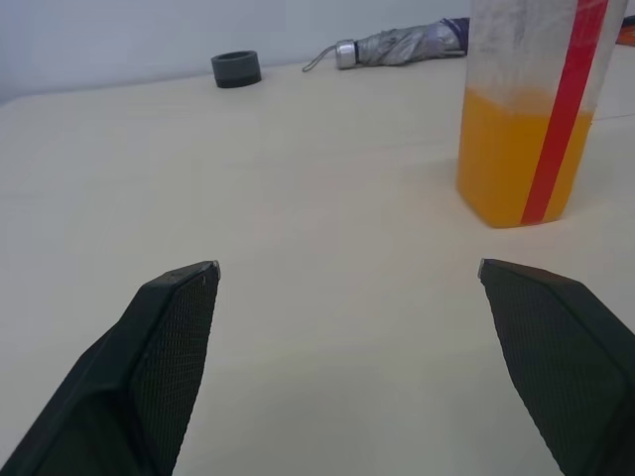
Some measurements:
[request] Along the viewing direction, how far away is the spot at pixel (409, 440)? Reply in plain English.
[reply] Somewhere near 118 mm.
[request] What's the distance from my viewpoint to the spot at pixel (569, 33)? Reply in plain English.
[reply] Looks like 154 mm.
[request] Does this frame include the orange drink? Write 1 for yes and 0 for no.
[reply] 1
